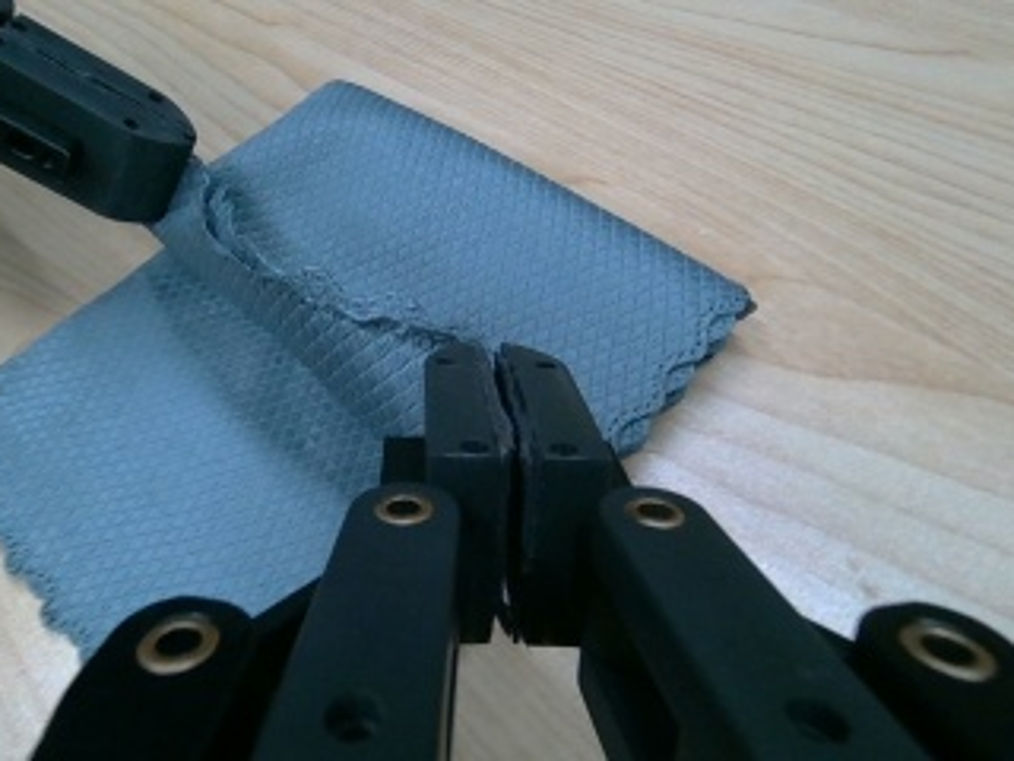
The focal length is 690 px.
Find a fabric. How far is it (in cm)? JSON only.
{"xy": [160, 448], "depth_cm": 14.5}
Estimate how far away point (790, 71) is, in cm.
18.8
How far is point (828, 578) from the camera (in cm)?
11.7
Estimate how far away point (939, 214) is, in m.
0.15
